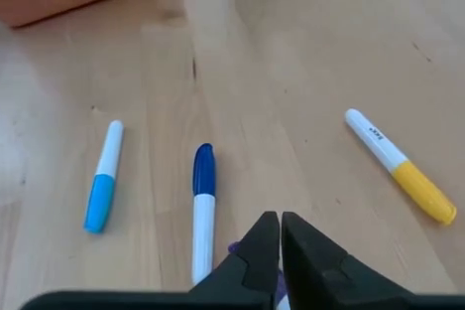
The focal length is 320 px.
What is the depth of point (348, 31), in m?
0.260
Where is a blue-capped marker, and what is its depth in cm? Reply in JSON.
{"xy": [102, 192], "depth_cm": 20.1}
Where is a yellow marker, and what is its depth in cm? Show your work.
Position in the image: (412, 180)
Edge pixels: (346, 114), (452, 221)
Size in the image = sqrt((452 - 346)**2 + (221 - 114)**2) = 151 px
Physical size ~ 8.7 cm
Depth = focal length * physical size / size in the image = 320 * 8.7 / 151 = 18.4 cm
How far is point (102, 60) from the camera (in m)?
0.294
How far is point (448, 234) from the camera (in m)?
0.164
